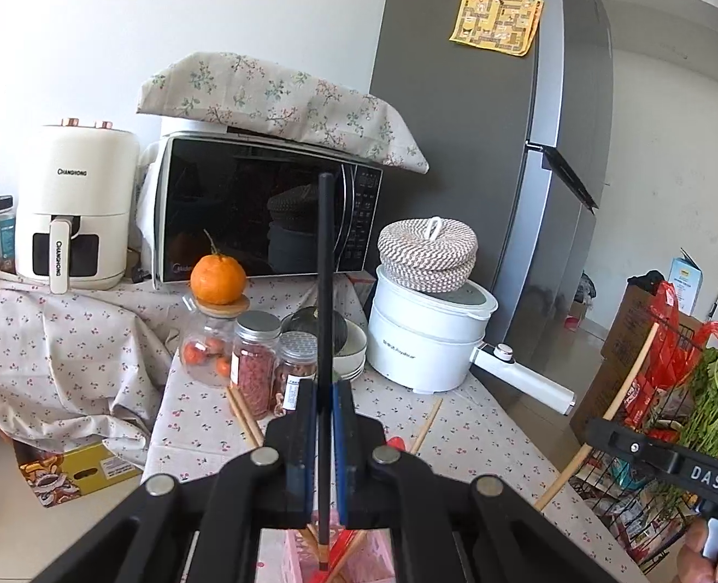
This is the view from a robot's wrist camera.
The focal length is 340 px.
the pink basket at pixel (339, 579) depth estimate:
0.201 m
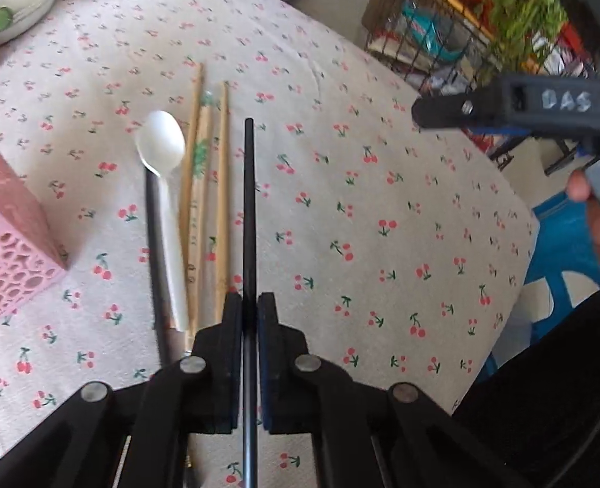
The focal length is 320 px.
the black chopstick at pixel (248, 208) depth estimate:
0.137 m
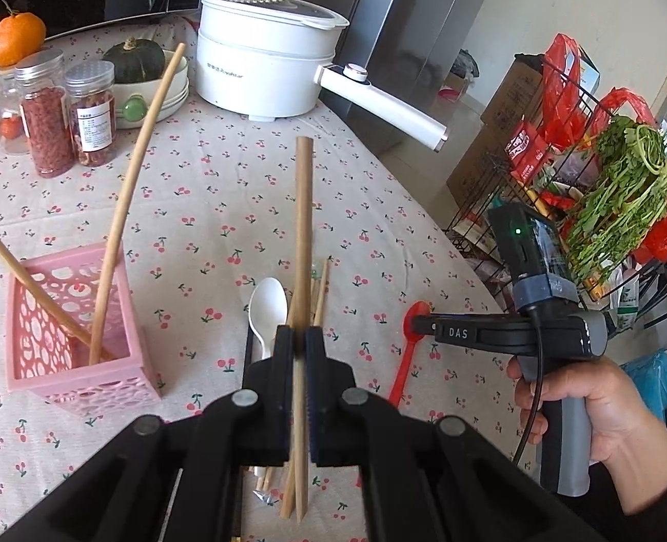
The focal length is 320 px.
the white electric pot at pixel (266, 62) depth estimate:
0.344 m
